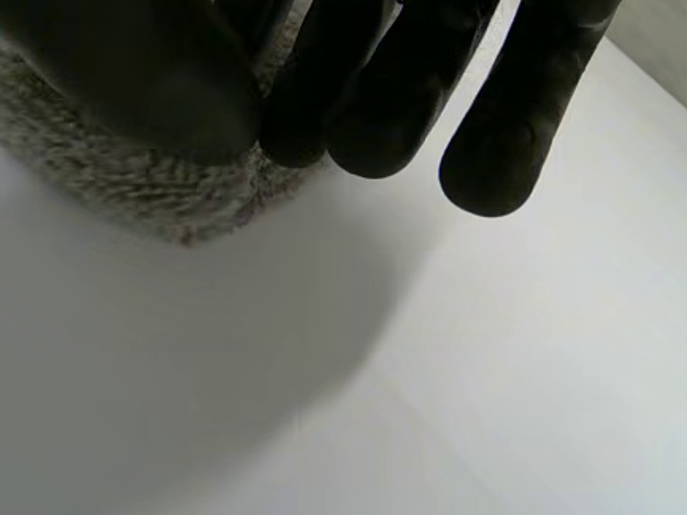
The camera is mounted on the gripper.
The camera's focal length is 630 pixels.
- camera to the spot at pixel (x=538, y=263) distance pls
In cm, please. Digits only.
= 22.8
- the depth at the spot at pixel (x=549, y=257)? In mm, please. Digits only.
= 234
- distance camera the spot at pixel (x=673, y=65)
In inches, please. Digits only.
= 22.6
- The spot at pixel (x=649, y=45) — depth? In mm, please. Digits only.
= 575
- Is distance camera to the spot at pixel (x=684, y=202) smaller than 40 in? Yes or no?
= yes
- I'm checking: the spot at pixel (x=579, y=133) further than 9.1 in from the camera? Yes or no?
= yes
